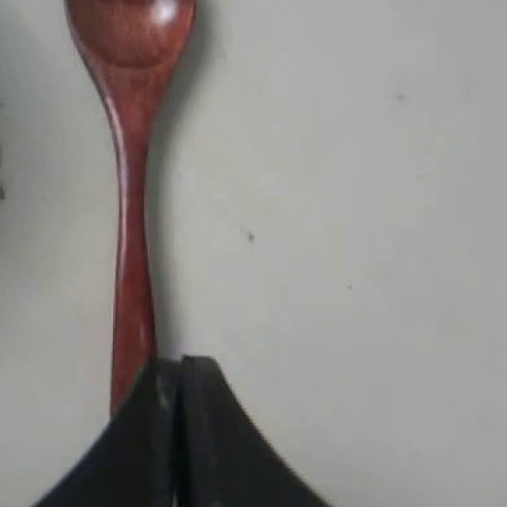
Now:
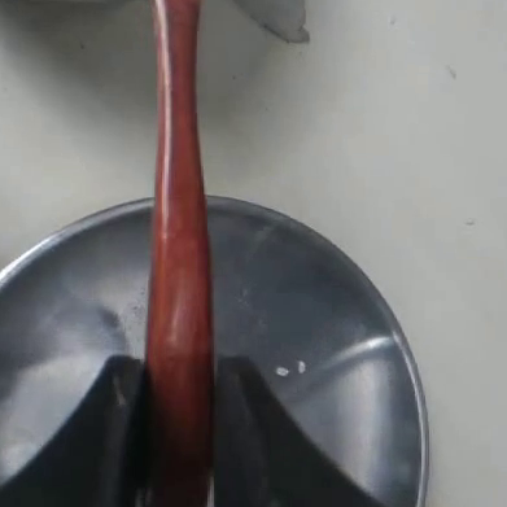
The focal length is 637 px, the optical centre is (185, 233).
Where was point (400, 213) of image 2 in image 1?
hidden
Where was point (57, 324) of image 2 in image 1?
out of view
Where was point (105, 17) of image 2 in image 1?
out of view
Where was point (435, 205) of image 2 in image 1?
hidden
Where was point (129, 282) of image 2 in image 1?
out of view
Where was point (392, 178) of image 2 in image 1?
hidden
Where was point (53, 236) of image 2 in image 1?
out of view
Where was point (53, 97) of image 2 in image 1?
out of view
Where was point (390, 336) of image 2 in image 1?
out of view
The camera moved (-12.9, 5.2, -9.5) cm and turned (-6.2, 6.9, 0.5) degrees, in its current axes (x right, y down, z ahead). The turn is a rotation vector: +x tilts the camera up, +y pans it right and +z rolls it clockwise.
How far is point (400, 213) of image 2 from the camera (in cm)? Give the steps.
Match in image 1: hidden, so can't triangulate
Estimated depth ≈ 28.6 cm
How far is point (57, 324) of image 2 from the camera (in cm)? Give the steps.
Match in image 1: out of view, so can't triangulate
Estimated depth ≈ 23.2 cm
